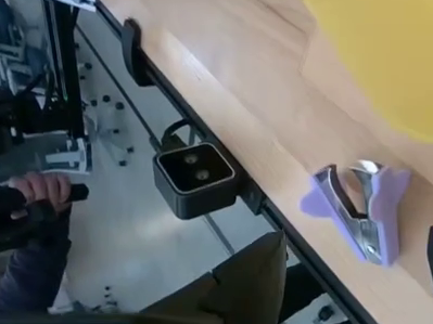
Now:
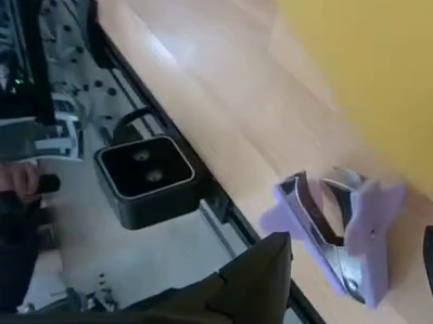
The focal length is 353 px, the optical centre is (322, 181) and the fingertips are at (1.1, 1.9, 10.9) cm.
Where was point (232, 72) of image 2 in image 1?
[268, 88]
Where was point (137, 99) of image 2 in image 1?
[173, 112]
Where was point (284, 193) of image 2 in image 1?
[318, 181]
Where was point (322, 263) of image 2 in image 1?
[347, 235]
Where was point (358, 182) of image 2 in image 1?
[376, 169]
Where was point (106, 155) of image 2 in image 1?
[163, 159]
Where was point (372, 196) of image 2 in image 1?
[387, 179]
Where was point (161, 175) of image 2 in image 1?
[207, 174]
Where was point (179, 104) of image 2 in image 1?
[217, 116]
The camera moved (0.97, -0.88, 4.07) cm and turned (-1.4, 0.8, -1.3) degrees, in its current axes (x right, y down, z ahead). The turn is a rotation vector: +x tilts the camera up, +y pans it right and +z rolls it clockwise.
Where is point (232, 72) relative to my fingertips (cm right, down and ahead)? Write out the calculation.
Match in image 1: (268, 88)
Lens distortion: small
With the camera's turn undone = (268, 88) rotated by (1.4, -0.8, 1.3) degrees = (265, 77)
Shift in x = 265 - 232 = 33 px
Pixels from centre = 265 - 322 = -57 px
Depth = (focal length * move right - pixels from centre * move ahead) / shift = (353 * 0.97 - (-57) * 4.07) / 33 = (342.41 - (-231.99)) / 33 = 574.4 / 33 = 17.4 cm
Right of the camera = (x - centre x) * depth / focal length = (232 - 322) * 17.4 / 353 = -4.4 cm
Down from the camera = (y - centre y) * depth / focal length = (72 - 181) * 17.4 / 353 = -5.4 cm
Offset = (right, down, depth) - fingertips = (-4.4, -5.4, 17.4) - (1.1, 1.9, 10.9) = (-5.5, -7.3, 6.5) cm
Between the fingers? no
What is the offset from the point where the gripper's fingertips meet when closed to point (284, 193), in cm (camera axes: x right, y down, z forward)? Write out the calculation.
Match in image 1: (318, 181)
Lens distortion: small
With the camera's turn undone = (318, 181) rotated by (1.4, -0.8, 1.3) degrees = (313, 172)
Shift in x = 313 - 284 = 29 px
Pixels from centre = 313 - 322 = -9 px
Depth = (focal length * move right - pixels from centre * move ahead) / shift = (353 * 0.97 - (-9) * 4.07) / 29 = (342.41 - (-36.63)) / 29 = 379.04 / 29 = 13.1 cm
Right of the camera = (x - centre x) * depth / focal length = (284 - 322) * 13.1 / 353 = -1.4 cm
Down from the camera = (y - centre y) * depth / focal length = (193 - 181) * 13.1 / 353 = 0.4 cm
Offset = (right, down, depth) - fingertips = (-1.4, 0.4, 13.1) - (1.1, 1.9, 10.9) = (-2.5, -1.5, 2.2) cm
Between the fingers? no
